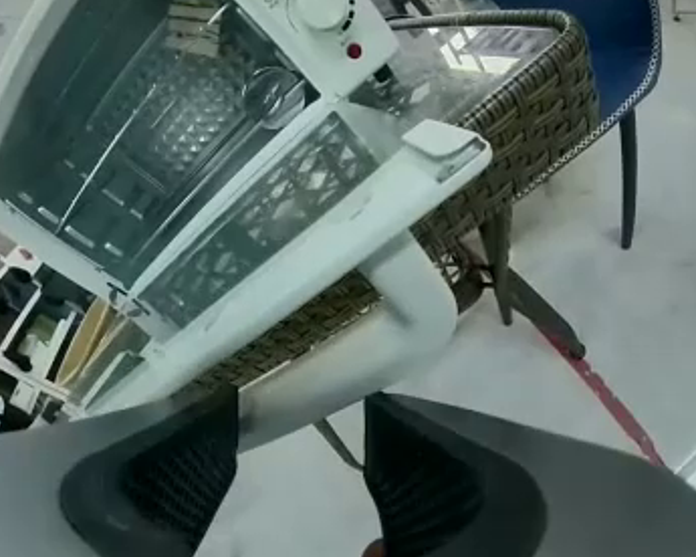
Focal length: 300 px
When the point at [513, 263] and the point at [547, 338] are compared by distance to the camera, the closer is the point at [547, 338].
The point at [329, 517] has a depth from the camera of 27.7 in.
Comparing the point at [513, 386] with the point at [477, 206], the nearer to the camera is the point at [477, 206].
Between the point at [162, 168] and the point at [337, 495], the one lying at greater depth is the point at [337, 495].
